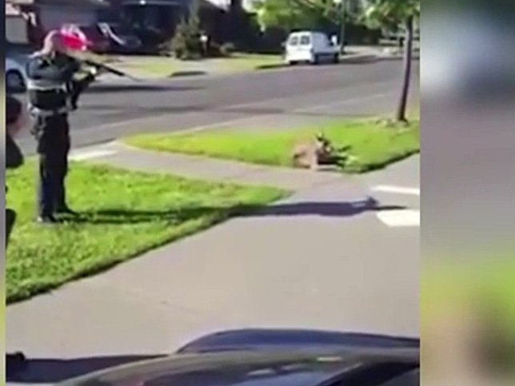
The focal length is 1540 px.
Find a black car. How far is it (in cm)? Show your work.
Location: (271, 364)
Endpoints: (59, 385), (419, 354)
Size in pixels = sqrt((419 - 59)^2 + (385 - 354)^2) = 361 px
True size ≈ 110.0 cm
Distance = focal length * true size / size in pixels = 1540 * 110.0 / 361 = 469.3 cm
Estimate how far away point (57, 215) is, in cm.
462.7
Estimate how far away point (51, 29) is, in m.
4.677
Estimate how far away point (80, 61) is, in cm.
475.9
